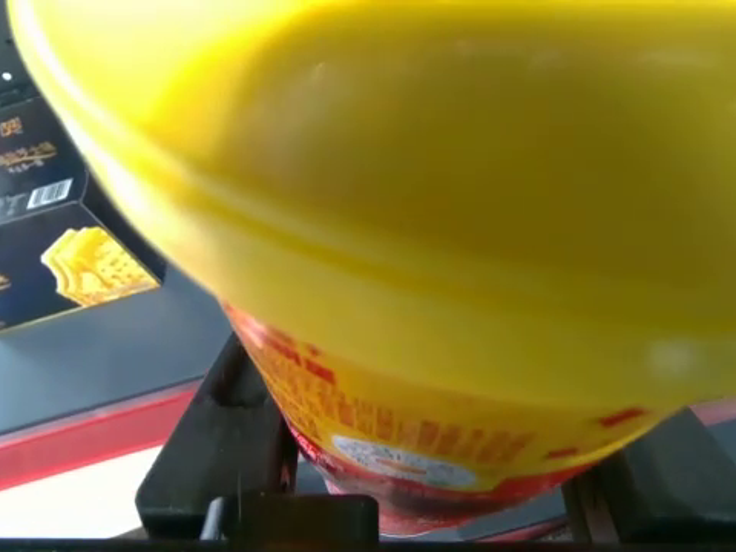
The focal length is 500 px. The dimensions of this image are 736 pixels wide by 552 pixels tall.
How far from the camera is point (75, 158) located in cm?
45.5

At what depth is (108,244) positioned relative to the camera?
35.5 cm

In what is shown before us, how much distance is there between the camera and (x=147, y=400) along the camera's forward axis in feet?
1.15

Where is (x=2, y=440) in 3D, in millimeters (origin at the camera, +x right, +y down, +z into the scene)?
(-254, 115, 352)

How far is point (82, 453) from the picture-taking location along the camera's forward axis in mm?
363

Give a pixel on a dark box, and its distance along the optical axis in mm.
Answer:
(25,278), 366 mm

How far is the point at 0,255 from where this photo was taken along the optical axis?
0.35 m

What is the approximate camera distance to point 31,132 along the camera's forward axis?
428 mm

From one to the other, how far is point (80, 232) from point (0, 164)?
18.0cm

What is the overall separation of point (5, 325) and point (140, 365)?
0.13m

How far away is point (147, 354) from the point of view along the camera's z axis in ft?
1.21

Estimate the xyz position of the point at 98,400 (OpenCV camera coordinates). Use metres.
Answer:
(-0.188, 0.087, 0.354)

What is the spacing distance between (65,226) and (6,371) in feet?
0.44

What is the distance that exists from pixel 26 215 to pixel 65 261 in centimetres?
4.3

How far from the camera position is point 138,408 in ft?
1.15
